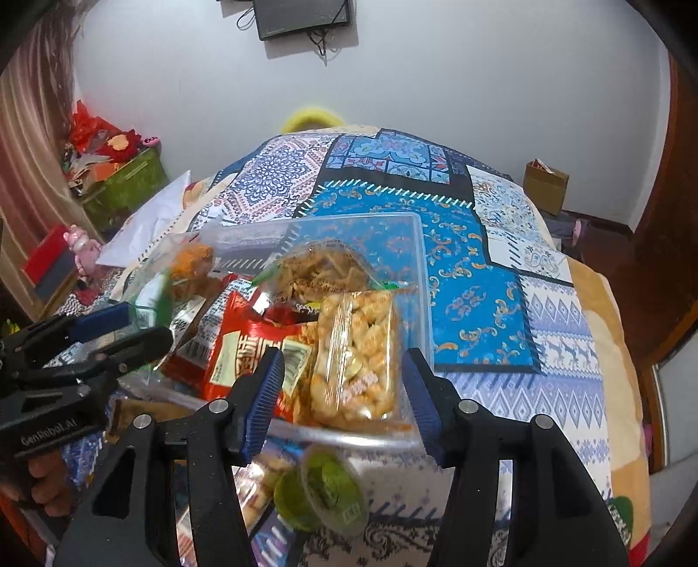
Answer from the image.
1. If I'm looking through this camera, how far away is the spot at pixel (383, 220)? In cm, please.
19 centimetres from the camera.
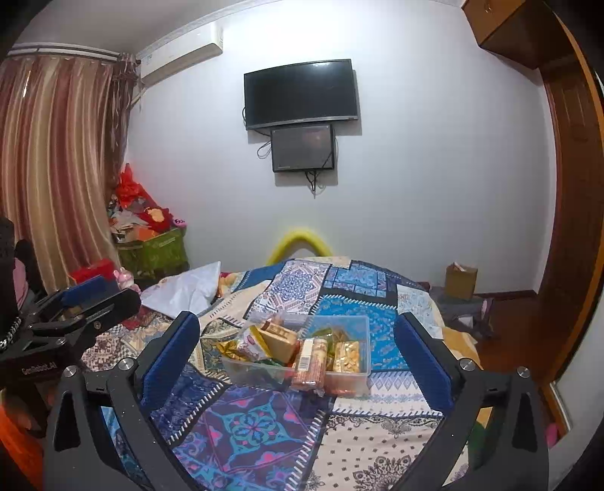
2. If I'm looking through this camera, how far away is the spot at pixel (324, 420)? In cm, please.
29 centimetres from the camera.
